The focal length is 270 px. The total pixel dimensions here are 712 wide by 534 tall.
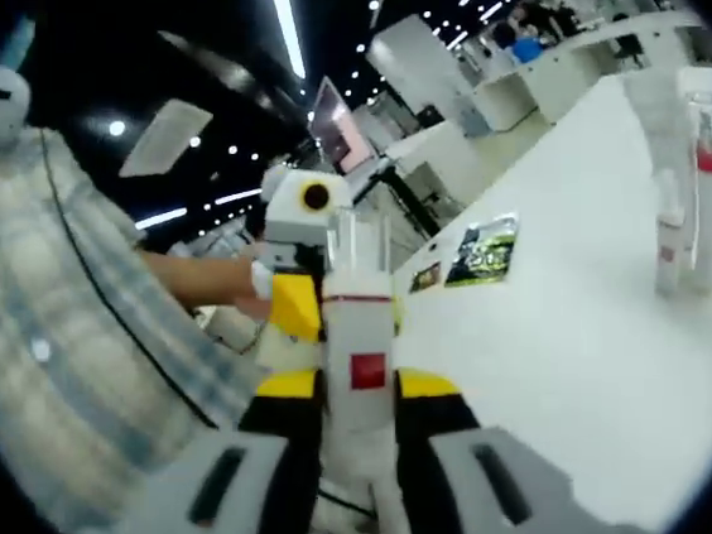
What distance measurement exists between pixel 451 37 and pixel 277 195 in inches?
223.60

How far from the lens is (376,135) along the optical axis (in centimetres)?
517.9

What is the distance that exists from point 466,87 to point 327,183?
13.327ft

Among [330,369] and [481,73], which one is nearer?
[330,369]

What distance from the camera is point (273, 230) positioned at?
20.9cm

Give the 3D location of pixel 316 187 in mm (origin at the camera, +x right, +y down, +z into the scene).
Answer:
(-33, -65, 208)

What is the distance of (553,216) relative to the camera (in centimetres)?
31.0

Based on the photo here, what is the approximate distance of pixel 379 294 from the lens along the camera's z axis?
113mm

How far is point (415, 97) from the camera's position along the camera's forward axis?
3901 millimetres

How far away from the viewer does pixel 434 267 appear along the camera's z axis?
1.512 feet

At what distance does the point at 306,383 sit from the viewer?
0.094 m

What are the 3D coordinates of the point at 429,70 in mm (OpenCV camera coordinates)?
(1239, -3283, 3393)

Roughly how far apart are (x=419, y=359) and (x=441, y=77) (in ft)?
15.478

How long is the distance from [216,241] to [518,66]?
5652 mm

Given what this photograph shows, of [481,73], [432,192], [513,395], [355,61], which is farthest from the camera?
[355,61]

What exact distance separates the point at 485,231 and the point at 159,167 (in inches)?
131.28

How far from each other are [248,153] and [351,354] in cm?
550.9

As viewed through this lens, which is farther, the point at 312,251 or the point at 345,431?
the point at 312,251

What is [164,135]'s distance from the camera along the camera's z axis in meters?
1.911

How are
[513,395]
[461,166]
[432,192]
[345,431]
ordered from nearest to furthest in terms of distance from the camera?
1. [345,431]
2. [513,395]
3. [461,166]
4. [432,192]

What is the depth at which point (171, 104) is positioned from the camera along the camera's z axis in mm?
1590

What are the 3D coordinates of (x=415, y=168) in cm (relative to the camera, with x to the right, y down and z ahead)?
(47.9, -78.3, 196.8)

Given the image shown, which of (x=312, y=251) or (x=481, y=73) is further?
(x=481, y=73)
